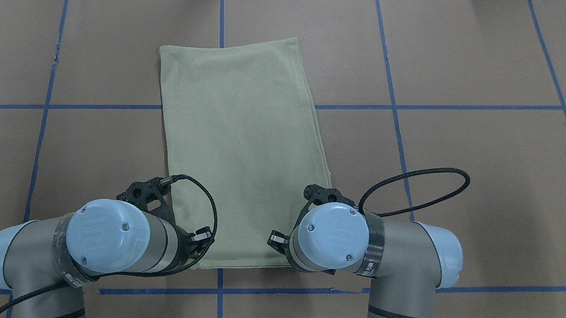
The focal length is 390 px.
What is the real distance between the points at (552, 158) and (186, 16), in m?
0.905
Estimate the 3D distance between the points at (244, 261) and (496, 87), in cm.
73.3
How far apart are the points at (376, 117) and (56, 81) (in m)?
0.754
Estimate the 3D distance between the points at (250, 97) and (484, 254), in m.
0.587
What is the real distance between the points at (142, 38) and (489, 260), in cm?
91.4
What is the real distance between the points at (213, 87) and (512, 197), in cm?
68.8
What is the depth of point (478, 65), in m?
0.944
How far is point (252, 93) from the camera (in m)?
0.900
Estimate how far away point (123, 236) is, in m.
0.400
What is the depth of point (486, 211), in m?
0.820
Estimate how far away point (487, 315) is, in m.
0.750
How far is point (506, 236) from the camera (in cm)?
79.8
